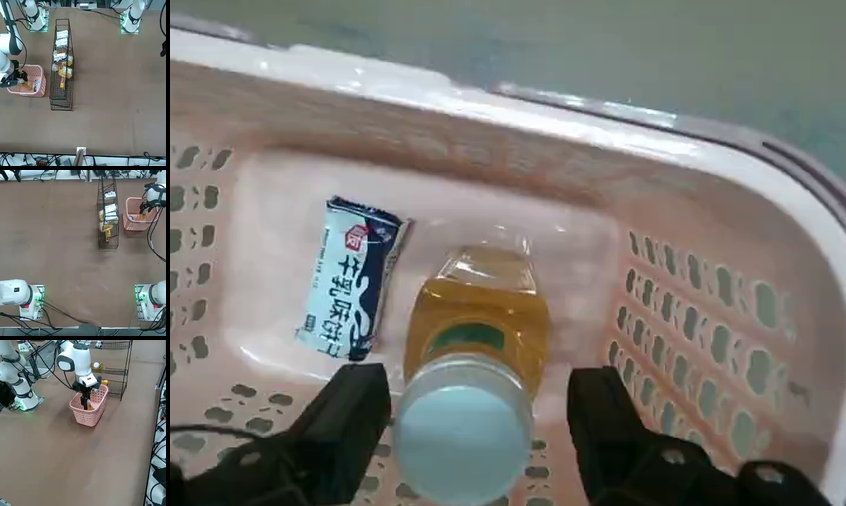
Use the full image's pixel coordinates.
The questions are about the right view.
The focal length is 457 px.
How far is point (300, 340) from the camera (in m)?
0.26
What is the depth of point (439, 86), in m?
0.11
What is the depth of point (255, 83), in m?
0.12
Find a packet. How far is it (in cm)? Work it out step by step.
Pixel: (352, 278)
Opposite edges: (325, 353), (369, 206)
Apparent size = √((369 - 325)² + (353 - 206)²) = 153 px
True size ≈ 8.9 cm
Depth = focal length · true size / apparent size = 457 · 8.9 / 153 = 26.6 cm
